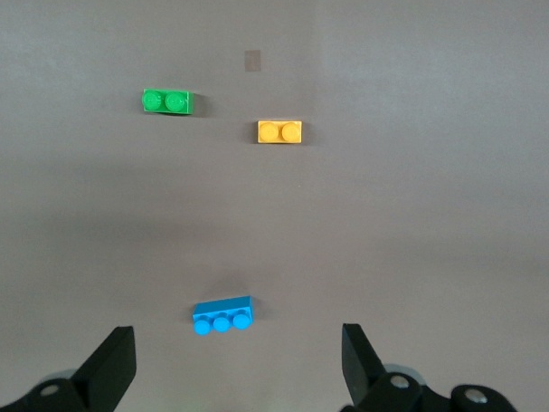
Question: A tight bounding box around the green brick at (167, 100) must grow to also include the yellow block at (279, 132). Which side edge has to be pushed outward, the left or right one?
a. left b. right
Answer: b

Question: Suppose the blue brick at (223, 316) stays put and the gripper edges right from the camera's view. Does the gap between them shrink?
a. no b. yes
Answer: a

